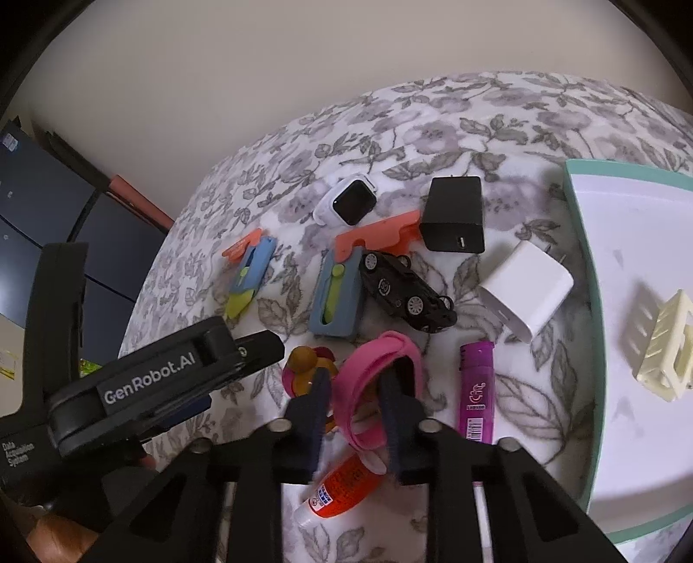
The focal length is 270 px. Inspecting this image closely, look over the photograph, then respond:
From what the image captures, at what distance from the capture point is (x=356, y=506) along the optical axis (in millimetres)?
134

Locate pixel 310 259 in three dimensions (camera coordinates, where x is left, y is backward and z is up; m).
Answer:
(0.038, -0.242, 0.042)

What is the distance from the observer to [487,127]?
20.2 centimetres

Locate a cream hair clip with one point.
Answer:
(663, 347)

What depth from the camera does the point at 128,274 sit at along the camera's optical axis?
1.055m

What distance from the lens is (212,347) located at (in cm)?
7.8

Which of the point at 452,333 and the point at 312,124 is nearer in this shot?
the point at 452,333

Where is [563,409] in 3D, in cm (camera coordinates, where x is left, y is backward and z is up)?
(-11.5, -10.2, -5.7)

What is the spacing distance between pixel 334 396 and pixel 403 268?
90mm

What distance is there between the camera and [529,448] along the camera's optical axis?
10.4cm

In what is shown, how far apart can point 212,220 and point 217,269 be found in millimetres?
168

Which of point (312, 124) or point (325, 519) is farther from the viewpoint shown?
point (312, 124)

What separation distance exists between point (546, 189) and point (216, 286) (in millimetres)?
371

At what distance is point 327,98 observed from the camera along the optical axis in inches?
15.85

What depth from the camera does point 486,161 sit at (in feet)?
0.582

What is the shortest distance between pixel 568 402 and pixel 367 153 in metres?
0.302

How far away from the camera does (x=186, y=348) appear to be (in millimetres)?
73
